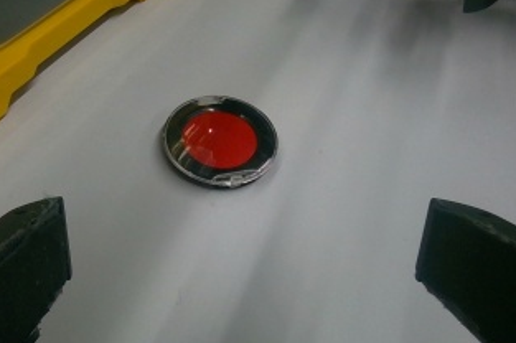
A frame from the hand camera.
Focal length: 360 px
Q1. Find the true width of the red disc. In mm, please. Roughly is fine. Write numbers in words.
A1. Forty millimetres.

Q2. Camera distance of the red disc? In mm, please. Roughly is fine. Write numbers in words.
A2. One hundred ninety-eight millimetres.

